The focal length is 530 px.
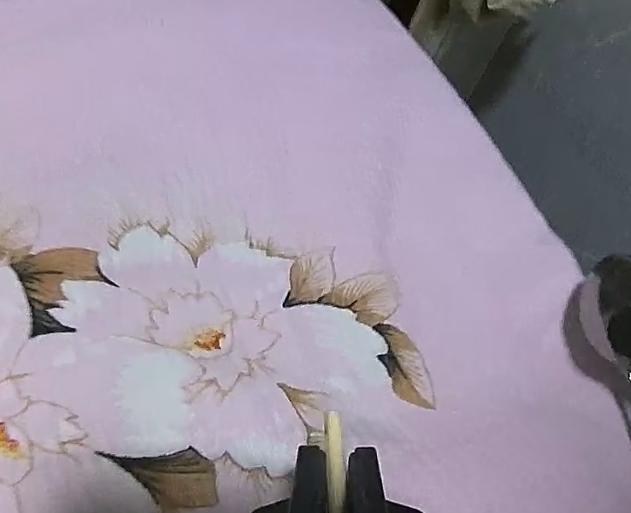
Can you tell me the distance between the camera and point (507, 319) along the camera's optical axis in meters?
0.20

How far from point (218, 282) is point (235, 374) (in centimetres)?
3.5

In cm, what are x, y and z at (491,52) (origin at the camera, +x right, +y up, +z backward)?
(29.9, 36.3, -83.8)

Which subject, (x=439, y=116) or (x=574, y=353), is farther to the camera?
(x=439, y=116)

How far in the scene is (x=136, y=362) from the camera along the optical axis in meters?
0.15

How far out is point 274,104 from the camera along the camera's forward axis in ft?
0.81

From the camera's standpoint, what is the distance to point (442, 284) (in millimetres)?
206

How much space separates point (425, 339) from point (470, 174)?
0.11 metres

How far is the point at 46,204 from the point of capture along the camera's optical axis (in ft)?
0.56

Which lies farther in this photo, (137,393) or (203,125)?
(203,125)

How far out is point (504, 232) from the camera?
0.24 m

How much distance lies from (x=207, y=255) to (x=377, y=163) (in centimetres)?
10.0

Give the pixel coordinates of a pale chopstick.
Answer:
(334, 438)

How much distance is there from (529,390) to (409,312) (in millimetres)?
55

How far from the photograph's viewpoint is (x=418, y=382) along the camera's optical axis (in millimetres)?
173

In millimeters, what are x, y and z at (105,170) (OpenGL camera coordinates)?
(-80, 35, -190)

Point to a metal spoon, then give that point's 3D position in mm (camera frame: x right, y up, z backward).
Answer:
(630, 285), at (138, -9, -202)

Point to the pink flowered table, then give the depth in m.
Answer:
(170,91), 0.231 m

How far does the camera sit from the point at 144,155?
0.661 feet

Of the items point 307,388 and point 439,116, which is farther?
point 439,116
